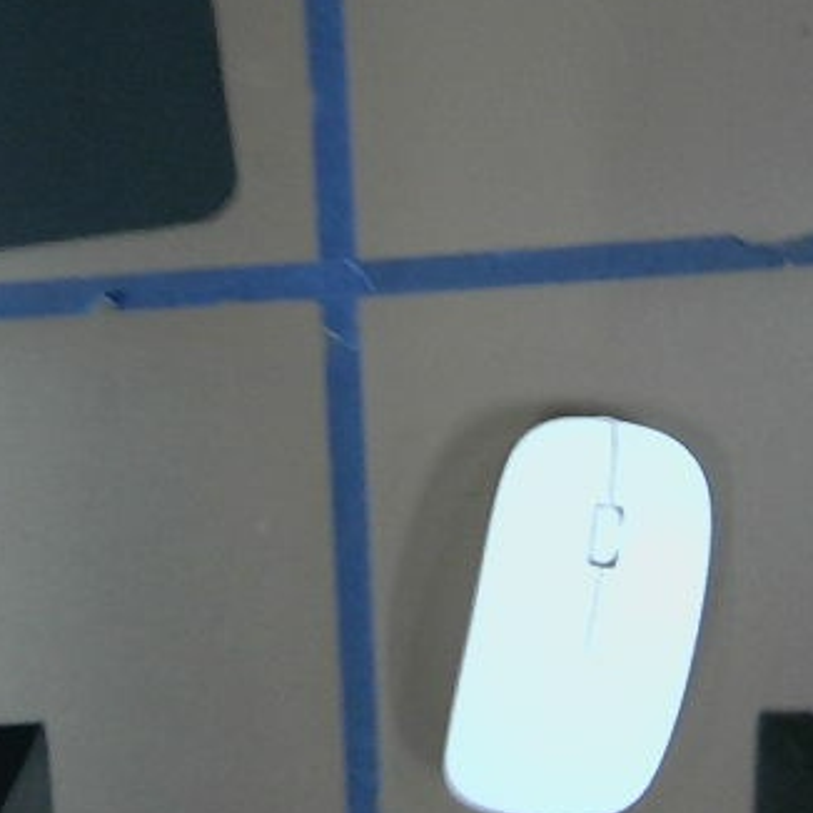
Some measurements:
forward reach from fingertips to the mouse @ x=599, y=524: 14.0 cm
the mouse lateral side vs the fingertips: right
